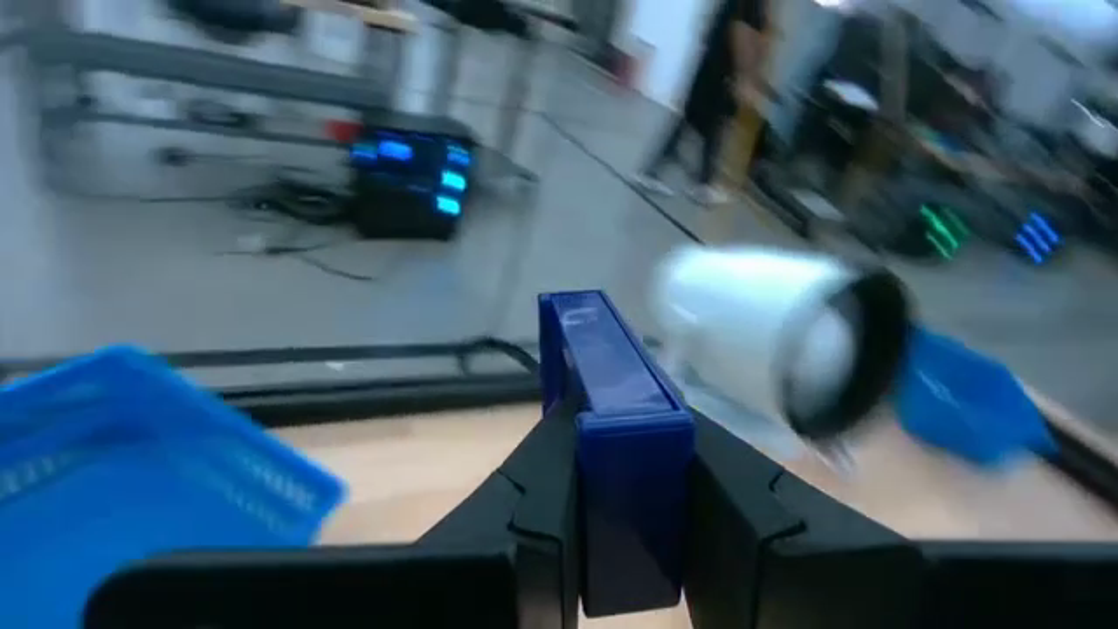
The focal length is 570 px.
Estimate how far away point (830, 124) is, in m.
3.745
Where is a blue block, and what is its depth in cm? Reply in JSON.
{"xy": [600, 369], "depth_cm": 9.5}
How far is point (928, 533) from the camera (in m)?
0.444
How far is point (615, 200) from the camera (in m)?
3.748
